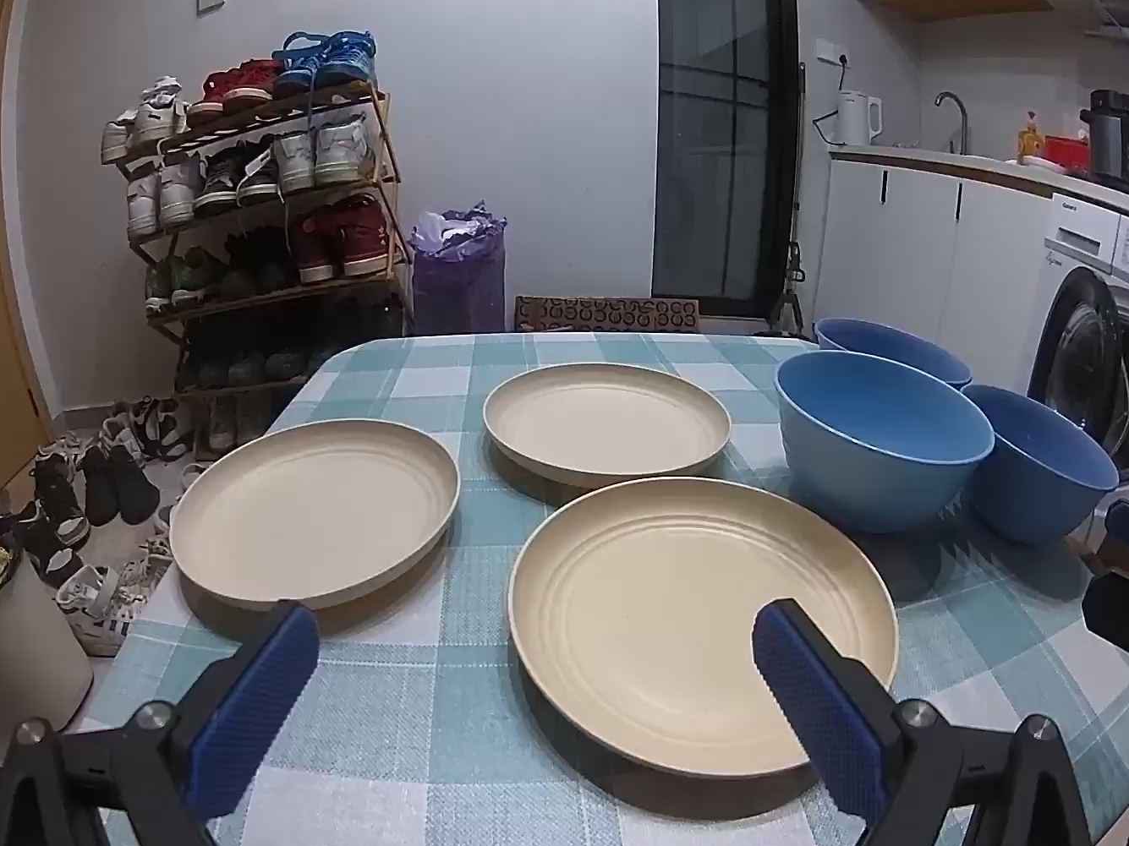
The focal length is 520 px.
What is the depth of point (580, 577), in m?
0.27
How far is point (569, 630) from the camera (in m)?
0.24
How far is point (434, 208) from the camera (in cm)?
116.2
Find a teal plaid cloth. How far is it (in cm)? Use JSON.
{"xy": [424, 826], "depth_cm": 15.7}
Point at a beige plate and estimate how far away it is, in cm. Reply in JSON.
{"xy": [636, 593], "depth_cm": 25.7}
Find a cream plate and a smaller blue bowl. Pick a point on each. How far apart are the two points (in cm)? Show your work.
Cream plate: pixel (575, 422), depth ≈ 43.8 cm
Smaller blue bowl: pixel (847, 334), depth ≈ 46.5 cm
Offset in the image plane ≈ 31.0 cm
Depth offset = 46.5 - 43.8 = 2.7 cm
Total distance = √(offset in the image plane² + depth offset²) = √(31.0² + 2.7²) = 31.1 cm
